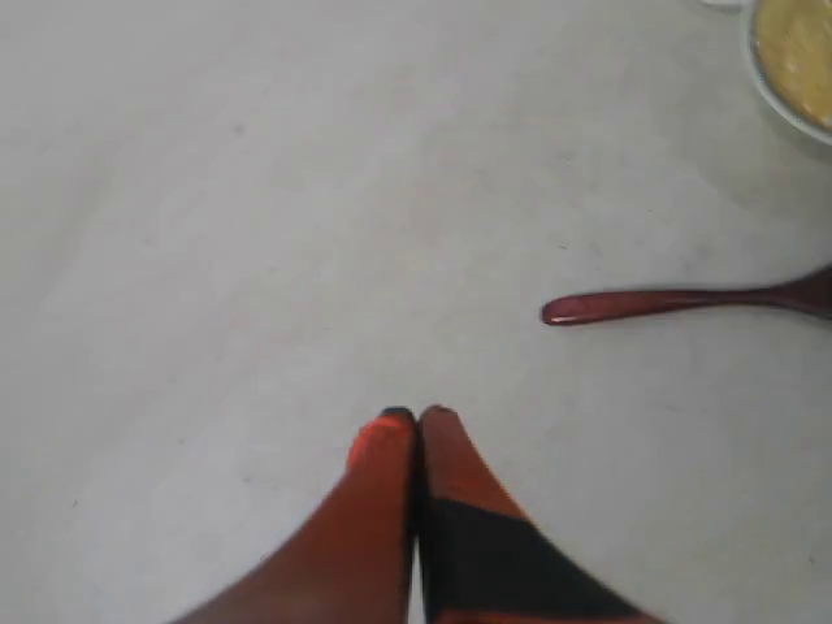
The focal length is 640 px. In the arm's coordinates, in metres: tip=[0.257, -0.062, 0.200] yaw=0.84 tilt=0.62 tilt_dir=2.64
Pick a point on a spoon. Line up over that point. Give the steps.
Spoon: pixel (689, 303)
Going straight down, the gripper lands at: (485, 446)
Offset right in the picture ~ 0.101 m
Offset up in the picture ~ 0.068 m
Picture right, in the arm's axes = (cos(yaw), sin(yaw)) = (cos(0.84), sin(0.84)) = (0.667, 0.745)
Picture up, in the arm's axes = (-sin(yaw), cos(yaw)) = (-0.745, 0.667)
Move = offset right * picture right + offset up * picture up = 0.101 * (0.667, 0.745) + 0.068 * (-0.745, 0.667) = (0.017, 0.121) m
Target = tip + move = (0.257, -0.062) + (0.017, 0.121) = (0.274, 0.059) m
Length of the move = sqrt(0.017**2 + 0.121**2) = 0.122 m
Lined up already (within 0.02 m)? 0.122 >= 0.02, so no
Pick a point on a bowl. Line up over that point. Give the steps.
Bowl: pixel (789, 59)
Going straight down, the gripper lands at: (485, 446)
Offset right in the picture ~ 0.146 m
Offset up in the picture ~ 0.173 m
Picture right, in the arm's axes = (cos(yaw), sin(yaw)) = (cos(0.84), sin(0.84)) = (0.667, 0.745)
Picture up, in the arm's axes = (-sin(yaw), cos(yaw)) = (-0.745, 0.667)
Move = offset right * picture right + offset up * picture up = 0.146 * (0.667, 0.745) + 0.173 * (-0.745, 0.667) = (-0.032, 0.224) m
Target = tip + move = (0.257, -0.062) + (-0.032, 0.224) = (0.225, 0.162) m
Length of the move = sqrt((-0.032)**2 + 0.224**2) = 0.226 m
Lined up already (within 0.02 m)? 0.226 >= 0.02, so no
